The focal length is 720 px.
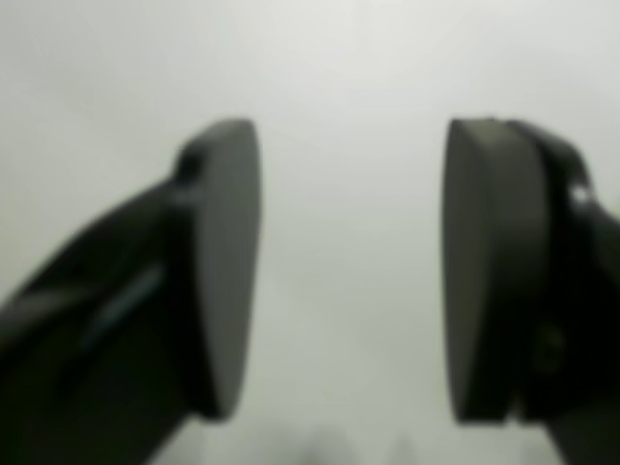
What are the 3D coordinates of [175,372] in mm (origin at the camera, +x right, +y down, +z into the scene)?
(-18, 19, 98)

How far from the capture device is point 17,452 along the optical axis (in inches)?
2.62

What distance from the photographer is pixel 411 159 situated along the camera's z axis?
0.661 ft

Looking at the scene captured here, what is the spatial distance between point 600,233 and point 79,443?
0.066 meters

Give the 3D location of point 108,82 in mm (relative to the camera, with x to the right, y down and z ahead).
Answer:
(-55, -42, 202)

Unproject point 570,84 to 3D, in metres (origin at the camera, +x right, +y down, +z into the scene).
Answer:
(0.078, -0.044, 0.208)

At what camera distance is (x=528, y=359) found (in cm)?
9.4

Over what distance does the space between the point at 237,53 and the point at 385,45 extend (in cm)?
4.3

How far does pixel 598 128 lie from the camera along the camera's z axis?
20.6cm

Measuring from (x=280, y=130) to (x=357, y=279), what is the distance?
4.7 cm

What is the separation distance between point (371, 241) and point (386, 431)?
0.051 m

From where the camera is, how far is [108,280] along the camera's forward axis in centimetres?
8.4

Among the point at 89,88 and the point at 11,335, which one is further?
the point at 89,88

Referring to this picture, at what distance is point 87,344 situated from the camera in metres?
0.077

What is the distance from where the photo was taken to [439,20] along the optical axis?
0.210m

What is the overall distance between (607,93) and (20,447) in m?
0.192

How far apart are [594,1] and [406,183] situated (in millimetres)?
85

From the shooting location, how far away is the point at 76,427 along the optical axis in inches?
3.02

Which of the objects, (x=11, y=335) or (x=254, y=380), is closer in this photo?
(x=11, y=335)

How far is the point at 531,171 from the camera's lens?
0.303 feet
